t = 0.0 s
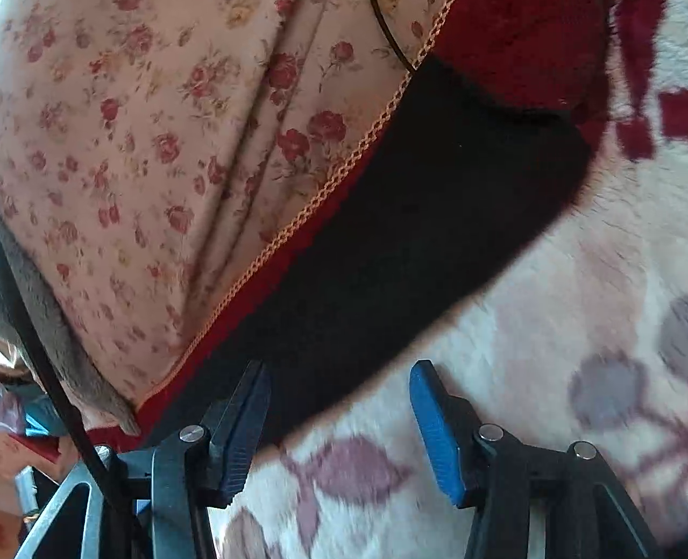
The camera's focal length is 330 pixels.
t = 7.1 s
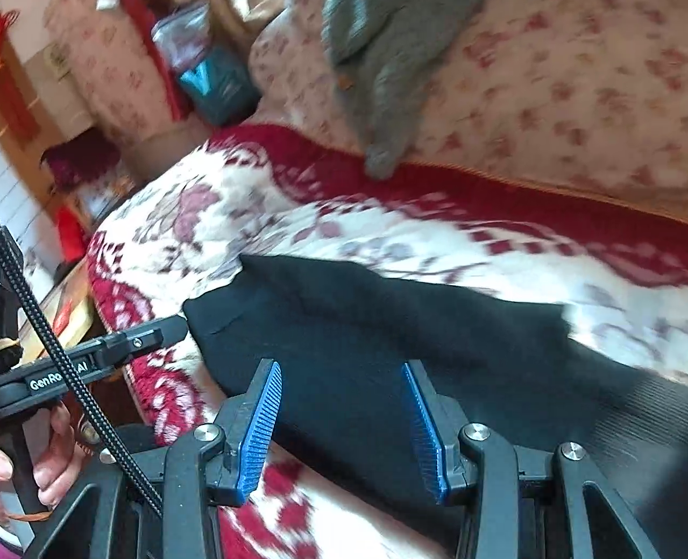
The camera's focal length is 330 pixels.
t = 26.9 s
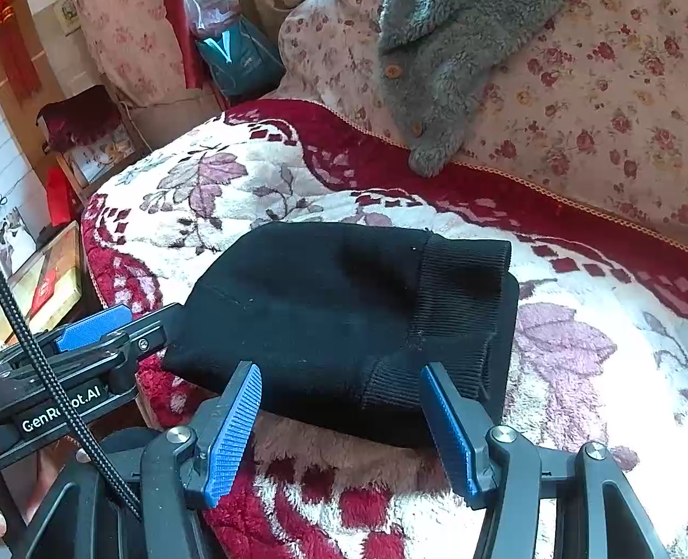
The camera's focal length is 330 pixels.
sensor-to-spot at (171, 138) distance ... 124.3 cm
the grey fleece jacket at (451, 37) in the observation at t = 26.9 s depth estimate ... 37.1 cm
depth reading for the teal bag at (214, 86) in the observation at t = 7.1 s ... 85.3 cm
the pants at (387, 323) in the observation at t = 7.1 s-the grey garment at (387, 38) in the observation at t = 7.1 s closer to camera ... the pants
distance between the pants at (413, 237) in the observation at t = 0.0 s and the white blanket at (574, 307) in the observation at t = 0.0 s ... 7.7 cm
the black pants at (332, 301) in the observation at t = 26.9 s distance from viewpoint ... 22.6 cm
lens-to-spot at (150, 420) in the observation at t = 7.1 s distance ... 29.3 cm
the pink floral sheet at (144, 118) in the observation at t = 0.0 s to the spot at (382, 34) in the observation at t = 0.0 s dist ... 20.5 cm
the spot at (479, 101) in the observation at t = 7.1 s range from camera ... 37.0 cm
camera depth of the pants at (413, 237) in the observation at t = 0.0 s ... 14.6 cm
